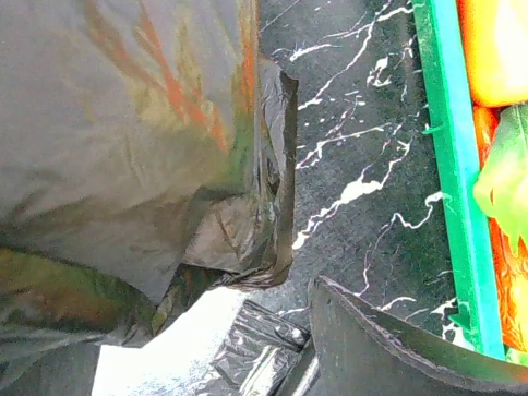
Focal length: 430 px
the orange vegetable @ (508,3) left or right of hand:
Right
the green leaf @ (516,190) left/right from fingers:
165 mm right
TCP to the green leaf @ (516,190) along tool axis:
82 mm
the orange vegetable @ (508,3) approach depth from fingertips:
135 mm
